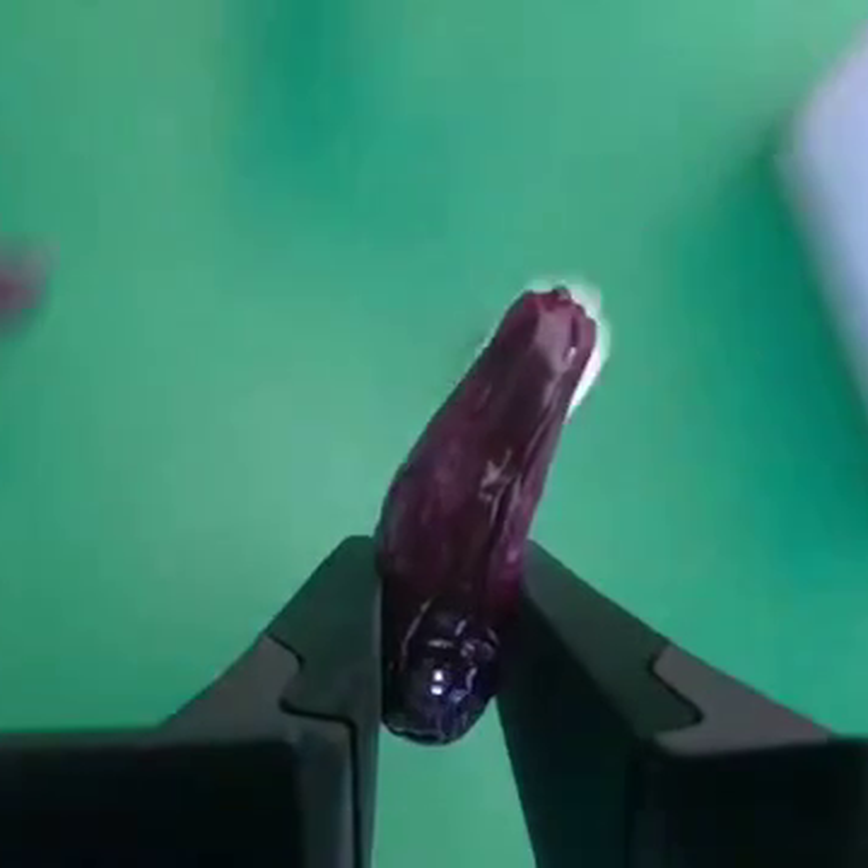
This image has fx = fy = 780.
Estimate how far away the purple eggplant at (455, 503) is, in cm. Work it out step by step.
True span ≈ 1.6 cm
Edges: (395, 484), (528, 527)
Span in the image = sqrt((528 - 395)^2 + (527 - 484)^2) = 140 px
Distance from the camera = focal length * true span / span in the image = 780 * 1.6 / 140 = 8.9 cm
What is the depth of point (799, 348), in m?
0.27
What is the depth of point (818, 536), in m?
0.25
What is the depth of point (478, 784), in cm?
20.7
